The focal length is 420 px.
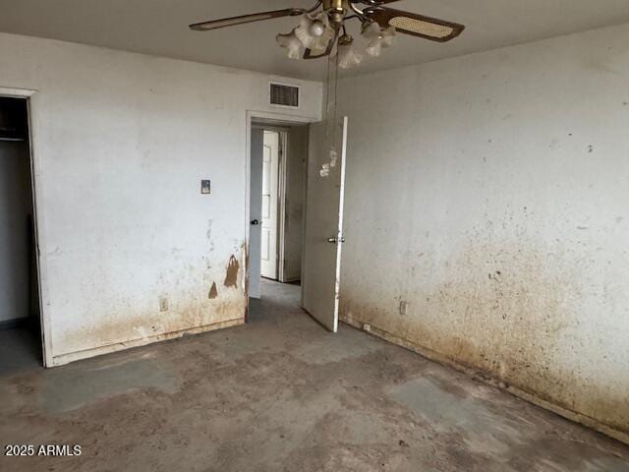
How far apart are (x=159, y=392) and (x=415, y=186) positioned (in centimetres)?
241

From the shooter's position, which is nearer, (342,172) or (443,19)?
(443,19)

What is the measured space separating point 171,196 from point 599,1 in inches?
119

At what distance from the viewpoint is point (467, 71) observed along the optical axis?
2943 millimetres

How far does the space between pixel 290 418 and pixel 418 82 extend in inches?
103

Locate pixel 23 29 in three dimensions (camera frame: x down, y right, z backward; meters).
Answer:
(-1.29, -1.82, -2.59)

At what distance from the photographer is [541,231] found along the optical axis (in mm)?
2631

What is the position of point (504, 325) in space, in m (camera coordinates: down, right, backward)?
(0.62, 1.31, -2.86)

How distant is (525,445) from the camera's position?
2305 millimetres

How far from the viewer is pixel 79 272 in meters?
3.09

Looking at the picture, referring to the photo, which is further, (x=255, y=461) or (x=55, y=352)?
(x=55, y=352)

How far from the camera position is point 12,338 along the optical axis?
11.4 ft

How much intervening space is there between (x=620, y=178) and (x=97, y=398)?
3.35 meters

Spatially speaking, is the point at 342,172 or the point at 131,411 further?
the point at 342,172

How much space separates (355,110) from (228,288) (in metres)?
2.01

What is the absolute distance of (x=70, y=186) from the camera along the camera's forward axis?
298 centimetres

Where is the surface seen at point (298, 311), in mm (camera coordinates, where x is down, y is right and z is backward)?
(800, -173, -4430)

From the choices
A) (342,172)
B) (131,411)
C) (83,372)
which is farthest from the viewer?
(342,172)

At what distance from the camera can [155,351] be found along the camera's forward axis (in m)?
3.35

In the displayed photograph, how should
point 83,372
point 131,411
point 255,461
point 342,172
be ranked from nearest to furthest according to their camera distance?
point 255,461
point 131,411
point 83,372
point 342,172

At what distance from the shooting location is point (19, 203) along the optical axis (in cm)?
370

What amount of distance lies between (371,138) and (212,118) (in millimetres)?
1391

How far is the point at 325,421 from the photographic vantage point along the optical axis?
2.46m
